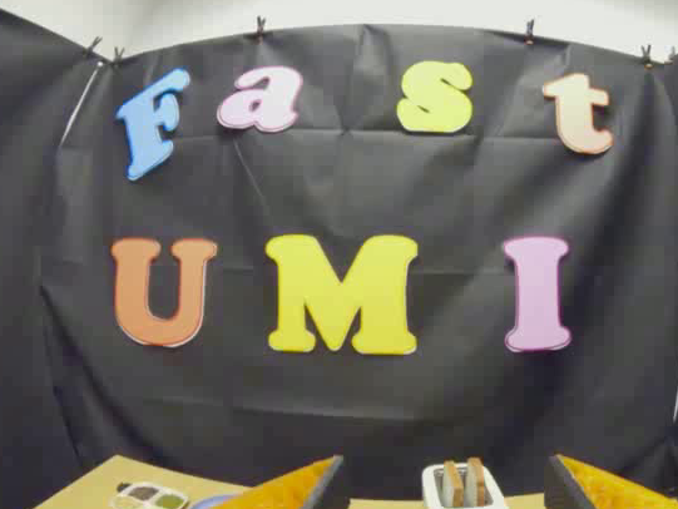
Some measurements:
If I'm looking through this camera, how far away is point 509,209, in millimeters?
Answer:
~898 mm
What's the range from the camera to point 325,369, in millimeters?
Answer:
~900 mm
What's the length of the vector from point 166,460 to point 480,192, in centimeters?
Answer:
~117.2 cm
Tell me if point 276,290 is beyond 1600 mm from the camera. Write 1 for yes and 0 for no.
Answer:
0
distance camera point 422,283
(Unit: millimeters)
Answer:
~901 mm
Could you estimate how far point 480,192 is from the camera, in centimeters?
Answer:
~91.9 cm
